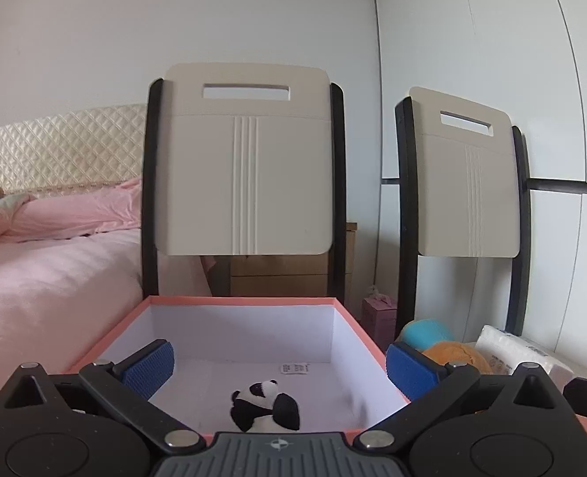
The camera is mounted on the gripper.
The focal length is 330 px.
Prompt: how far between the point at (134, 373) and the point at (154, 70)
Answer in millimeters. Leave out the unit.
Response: 1467

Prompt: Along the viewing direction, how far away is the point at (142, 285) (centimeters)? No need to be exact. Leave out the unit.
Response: 49

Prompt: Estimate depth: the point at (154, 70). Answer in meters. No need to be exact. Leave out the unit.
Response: 1.21

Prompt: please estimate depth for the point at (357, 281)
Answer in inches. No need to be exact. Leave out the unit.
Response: 59

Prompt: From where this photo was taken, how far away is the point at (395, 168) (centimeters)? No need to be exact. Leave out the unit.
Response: 133

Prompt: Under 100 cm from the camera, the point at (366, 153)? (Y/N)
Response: N

